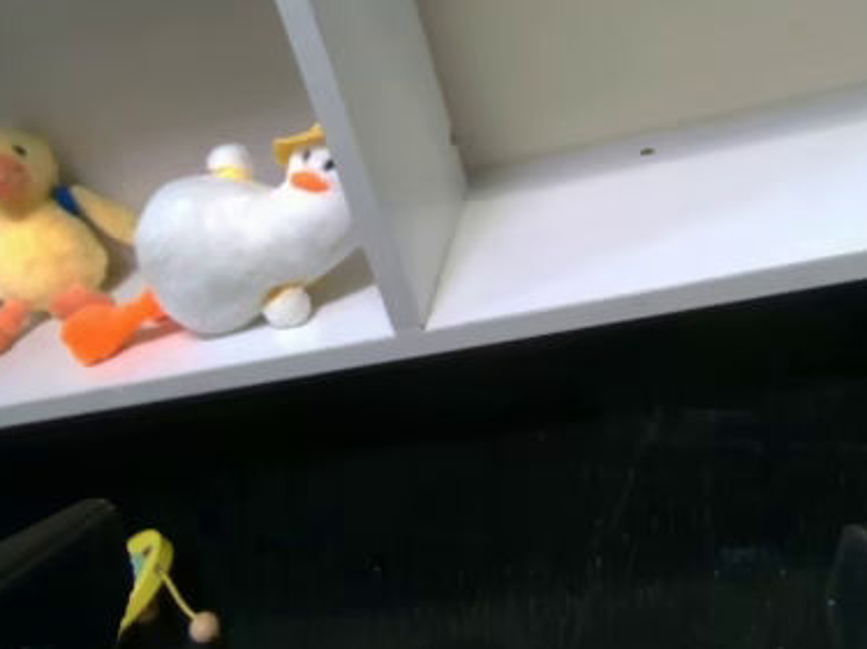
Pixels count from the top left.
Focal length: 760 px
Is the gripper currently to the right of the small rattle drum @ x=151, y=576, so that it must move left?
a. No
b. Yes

b. Yes

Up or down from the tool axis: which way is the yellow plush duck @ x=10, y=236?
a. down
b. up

a. down

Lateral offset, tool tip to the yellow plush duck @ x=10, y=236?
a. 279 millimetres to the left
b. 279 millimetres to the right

a. 279 millimetres to the left

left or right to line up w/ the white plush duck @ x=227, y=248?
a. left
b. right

a. left

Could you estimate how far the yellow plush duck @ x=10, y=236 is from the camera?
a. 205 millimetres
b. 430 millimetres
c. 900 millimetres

b. 430 millimetres

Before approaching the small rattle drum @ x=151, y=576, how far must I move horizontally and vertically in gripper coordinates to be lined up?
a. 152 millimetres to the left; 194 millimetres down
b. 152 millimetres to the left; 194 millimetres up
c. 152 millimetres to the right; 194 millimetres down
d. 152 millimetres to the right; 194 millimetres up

a. 152 millimetres to the left; 194 millimetres down

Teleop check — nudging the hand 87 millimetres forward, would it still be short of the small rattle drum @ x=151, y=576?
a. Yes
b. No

a. Yes

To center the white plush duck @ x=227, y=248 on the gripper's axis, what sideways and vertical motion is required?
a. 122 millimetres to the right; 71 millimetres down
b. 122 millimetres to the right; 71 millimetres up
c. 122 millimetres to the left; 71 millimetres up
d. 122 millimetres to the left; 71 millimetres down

d. 122 millimetres to the left; 71 millimetres down

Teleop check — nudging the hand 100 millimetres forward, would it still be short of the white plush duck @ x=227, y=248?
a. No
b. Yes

b. Yes

